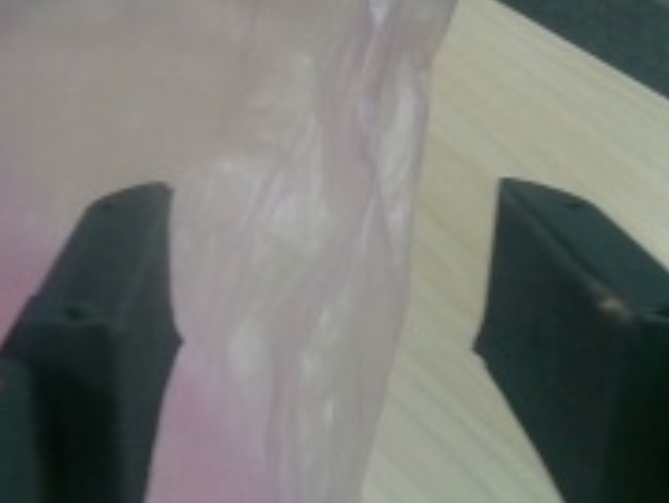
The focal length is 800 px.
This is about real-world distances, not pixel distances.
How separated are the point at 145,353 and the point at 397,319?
26.4 cm

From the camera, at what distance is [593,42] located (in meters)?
1.456

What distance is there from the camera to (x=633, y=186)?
1.309 ft

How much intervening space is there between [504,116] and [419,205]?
8.1 centimetres

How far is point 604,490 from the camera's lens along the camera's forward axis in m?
0.079

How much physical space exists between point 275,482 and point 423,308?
3.91 inches

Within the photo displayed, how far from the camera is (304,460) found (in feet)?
0.979

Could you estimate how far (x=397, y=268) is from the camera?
14.02 inches

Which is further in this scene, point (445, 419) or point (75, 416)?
point (445, 419)

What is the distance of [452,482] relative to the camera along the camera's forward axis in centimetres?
30.2

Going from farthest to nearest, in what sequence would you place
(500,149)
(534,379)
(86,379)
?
1. (500,149)
2. (534,379)
3. (86,379)

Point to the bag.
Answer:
(308, 168)

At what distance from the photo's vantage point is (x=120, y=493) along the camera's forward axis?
0.075m

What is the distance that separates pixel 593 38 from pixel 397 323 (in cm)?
127.3

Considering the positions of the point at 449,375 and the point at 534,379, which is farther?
the point at 449,375

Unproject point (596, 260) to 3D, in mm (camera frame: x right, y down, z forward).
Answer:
(26, 1, 82)

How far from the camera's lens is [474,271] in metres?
0.361

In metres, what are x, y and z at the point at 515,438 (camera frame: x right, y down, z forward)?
(0.067, 0.069, 0.314)
